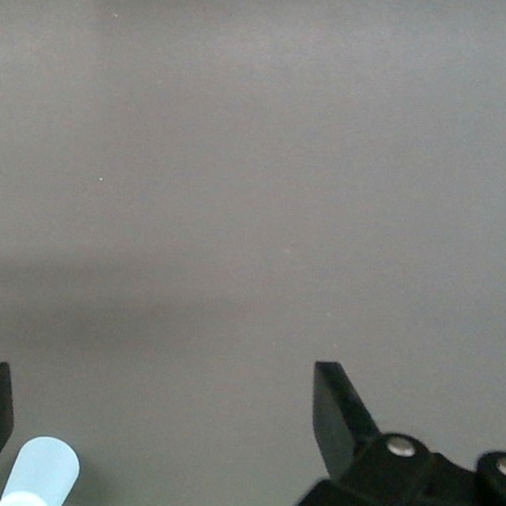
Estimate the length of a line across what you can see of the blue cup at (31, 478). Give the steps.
Physical size ≈ 7.0 cm
Edge pixels: (10, 470), (68, 494)
Size in the image = sqrt((68 - 10)^2 + (494 - 470)^2) = 63 px
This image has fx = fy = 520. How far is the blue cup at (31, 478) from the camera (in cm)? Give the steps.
Distance from the camera = focal length * physical size / size in the image = 520 * 7.0 / 63 = 57.8 cm
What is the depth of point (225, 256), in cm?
56.8
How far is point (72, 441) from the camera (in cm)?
61.4
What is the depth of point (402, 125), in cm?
53.7
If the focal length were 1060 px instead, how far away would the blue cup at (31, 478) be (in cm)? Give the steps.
Distance from the camera = focal length * physical size / size in the image = 1060 * 7.0 / 63 = 117.8 cm
